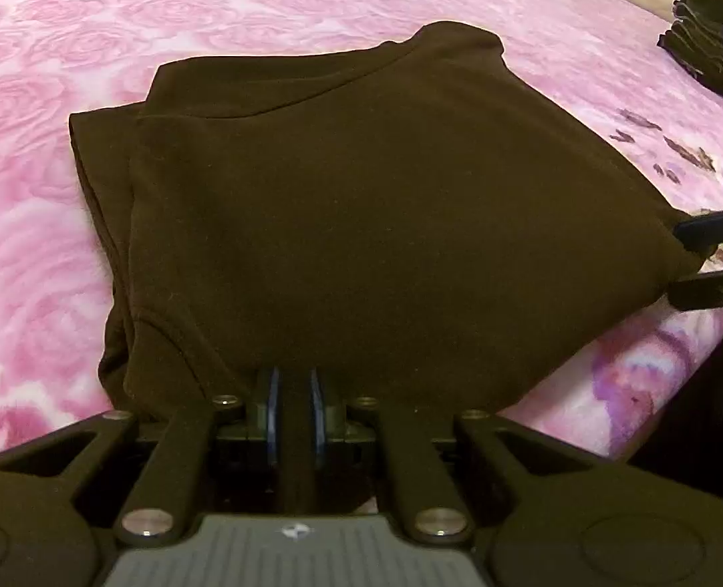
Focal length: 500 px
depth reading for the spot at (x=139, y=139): 20.8 cm
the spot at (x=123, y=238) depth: 17.8 cm
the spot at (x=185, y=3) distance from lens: 42.7 cm
